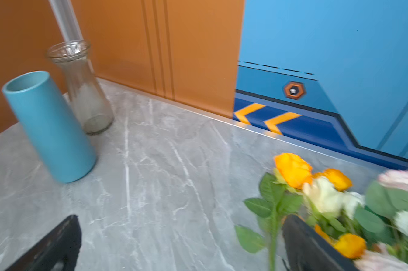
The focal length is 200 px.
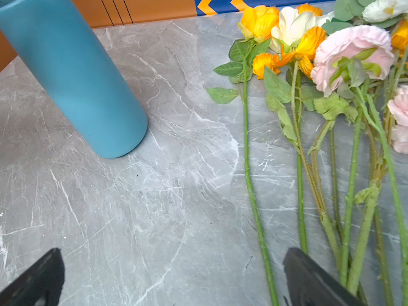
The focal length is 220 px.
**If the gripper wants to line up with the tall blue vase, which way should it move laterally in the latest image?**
Left

